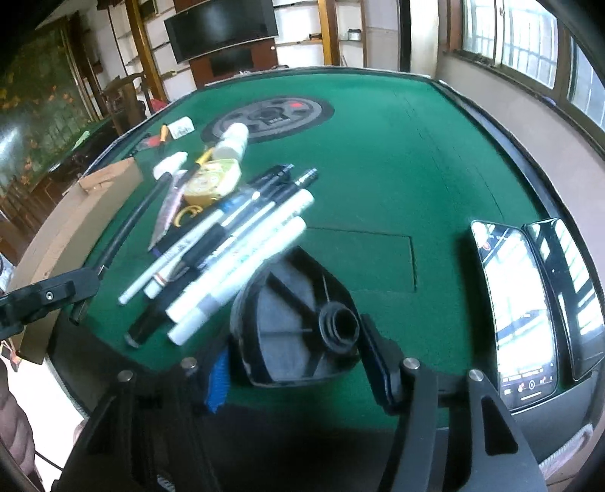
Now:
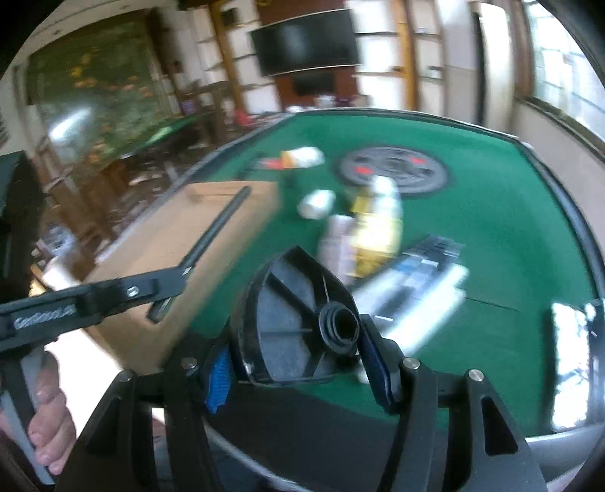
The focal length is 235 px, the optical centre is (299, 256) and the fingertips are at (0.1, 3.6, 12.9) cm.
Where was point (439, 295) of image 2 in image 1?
[270, 228]
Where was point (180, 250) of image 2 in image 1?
[65, 243]
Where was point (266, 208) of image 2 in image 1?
[122, 184]
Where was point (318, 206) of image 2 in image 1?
[168, 168]
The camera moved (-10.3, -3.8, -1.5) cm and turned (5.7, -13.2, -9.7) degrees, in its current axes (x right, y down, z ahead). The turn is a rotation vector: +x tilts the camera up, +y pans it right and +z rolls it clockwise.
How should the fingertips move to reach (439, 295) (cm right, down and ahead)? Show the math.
In image 1: (270, 228)
Lens distortion: too large to triangulate
Estimated depth ~ 18.6 cm
Right of the camera ~ 12.9 cm
Down from the camera ~ 3.6 cm
Offset = (right, down, depth) - fingertips = (12.9, 3.6, 18.6) - (0.1, 3.6, 12.9) = (12.8, 0.0, 5.7) cm
Between the fingers? no
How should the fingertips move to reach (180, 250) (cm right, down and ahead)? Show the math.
In image 1: (65, 243)
Lens distortion: too large to triangulate
Estimated depth ~ 30.1 cm
Right of the camera ~ -16.9 cm
Down from the camera ~ -0.9 cm
Offset = (right, down, depth) - fingertips = (-16.9, -0.9, 30.1) - (0.1, 3.6, 12.9) = (-17.0, -4.5, 17.2) cm
Between the fingers? no
